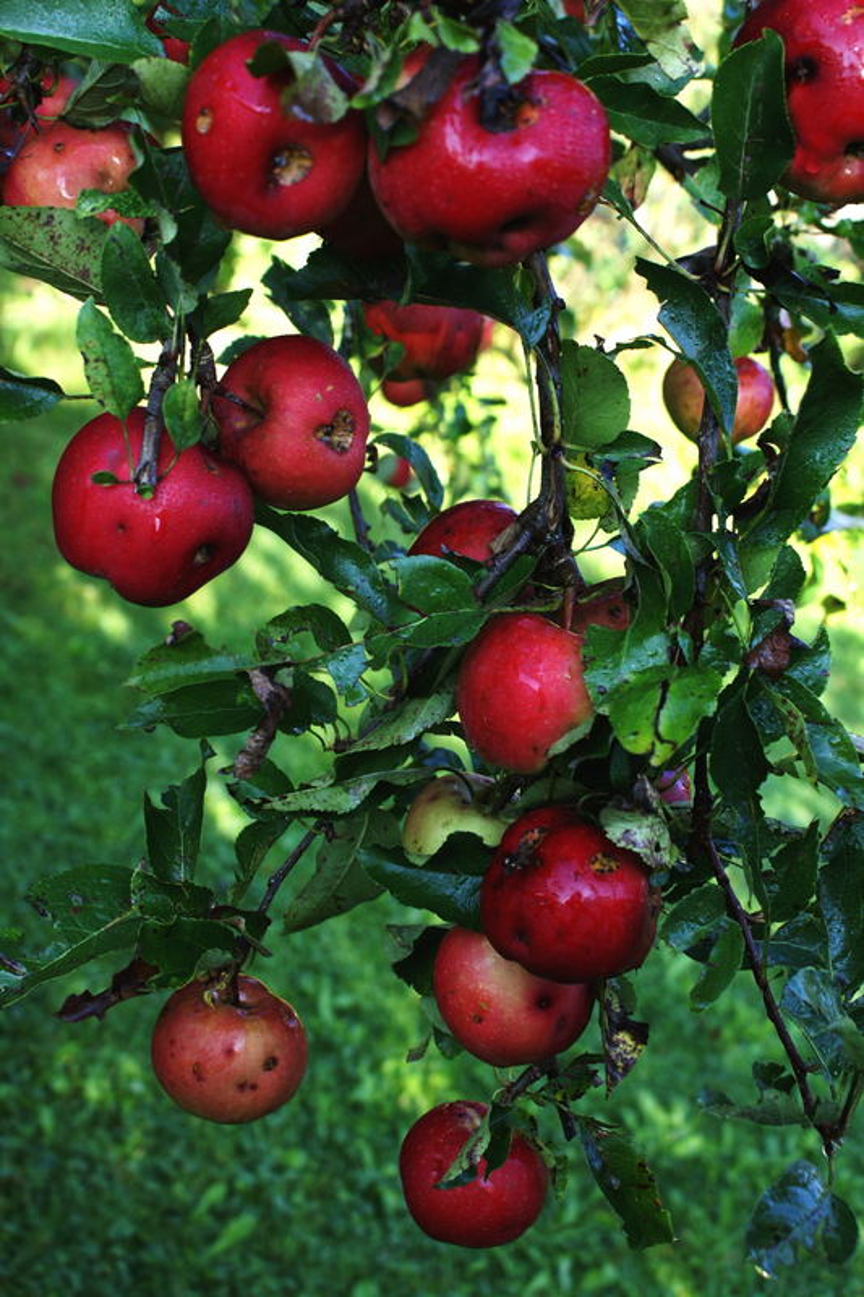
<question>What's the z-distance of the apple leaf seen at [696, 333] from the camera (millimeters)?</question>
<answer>The depth is 726 millimeters.</answer>
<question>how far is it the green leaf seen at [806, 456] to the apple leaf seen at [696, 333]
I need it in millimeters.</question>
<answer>It comes to 59 millimeters.</answer>
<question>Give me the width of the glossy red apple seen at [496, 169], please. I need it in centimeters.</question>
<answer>I'd say 7.3 centimeters.</answer>
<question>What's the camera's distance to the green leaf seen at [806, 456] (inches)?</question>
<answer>Its depth is about 28.1 inches.</answer>
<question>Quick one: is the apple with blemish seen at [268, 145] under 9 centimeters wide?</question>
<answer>yes</answer>
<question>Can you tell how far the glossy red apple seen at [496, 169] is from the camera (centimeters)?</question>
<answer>I'd estimate 62.4 centimeters.</answer>
